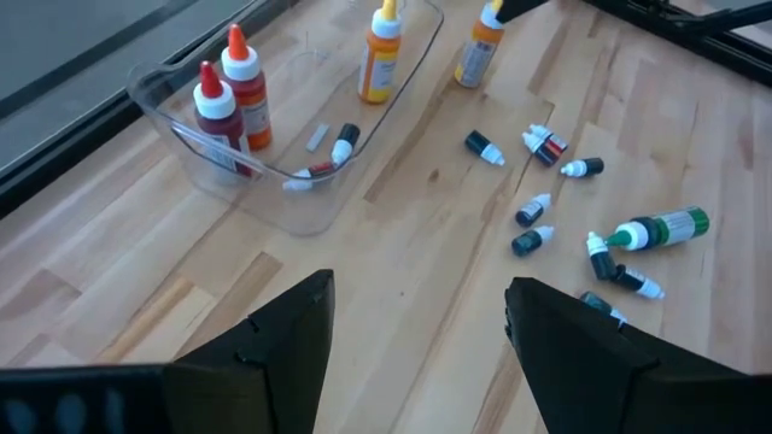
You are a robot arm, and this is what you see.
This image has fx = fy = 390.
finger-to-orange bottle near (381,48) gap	33 cm.
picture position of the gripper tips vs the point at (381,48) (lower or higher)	Lower.
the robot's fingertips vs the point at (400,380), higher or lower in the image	Higher.
